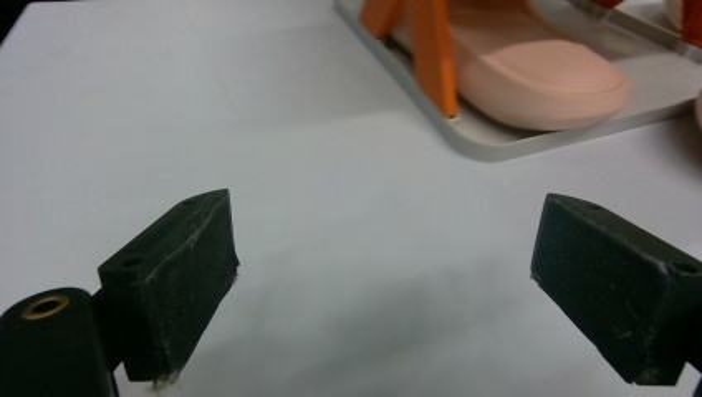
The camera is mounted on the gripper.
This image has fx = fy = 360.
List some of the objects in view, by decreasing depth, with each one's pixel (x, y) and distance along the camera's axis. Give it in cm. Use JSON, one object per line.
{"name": "gray tray", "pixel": [664, 73], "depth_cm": 26.4}
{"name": "orange plastic part", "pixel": [434, 65], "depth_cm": 20.4}
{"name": "pink shoe", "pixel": [510, 65], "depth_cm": 19.7}

